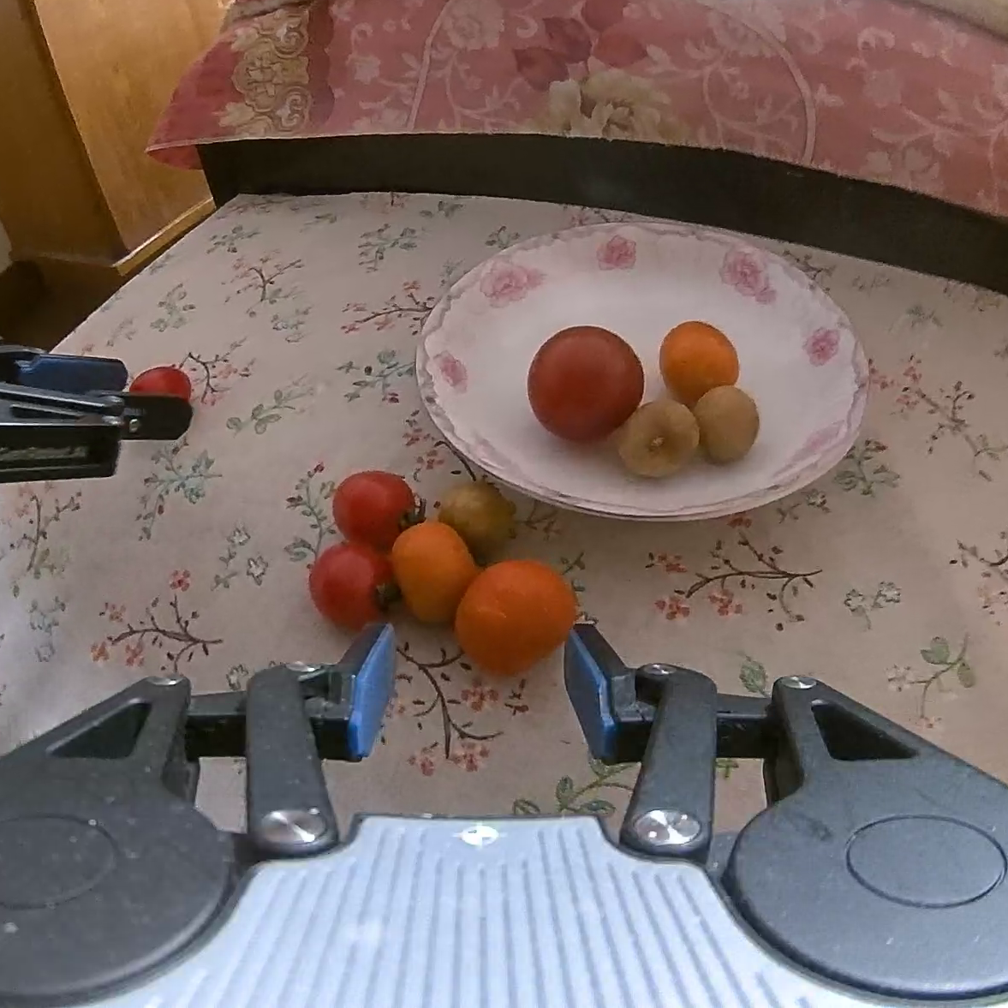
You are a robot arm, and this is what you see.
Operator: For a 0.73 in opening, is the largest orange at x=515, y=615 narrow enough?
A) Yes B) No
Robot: B
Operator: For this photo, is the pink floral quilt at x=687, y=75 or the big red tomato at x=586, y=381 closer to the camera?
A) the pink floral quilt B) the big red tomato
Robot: B
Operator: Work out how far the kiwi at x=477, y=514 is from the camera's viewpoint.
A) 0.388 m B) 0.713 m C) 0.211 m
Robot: C
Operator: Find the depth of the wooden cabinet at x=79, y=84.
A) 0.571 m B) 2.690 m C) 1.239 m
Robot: A
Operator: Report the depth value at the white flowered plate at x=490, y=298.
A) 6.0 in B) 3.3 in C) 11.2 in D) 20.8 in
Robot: C
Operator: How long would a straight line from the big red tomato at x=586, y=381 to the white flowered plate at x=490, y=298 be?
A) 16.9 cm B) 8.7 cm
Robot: B
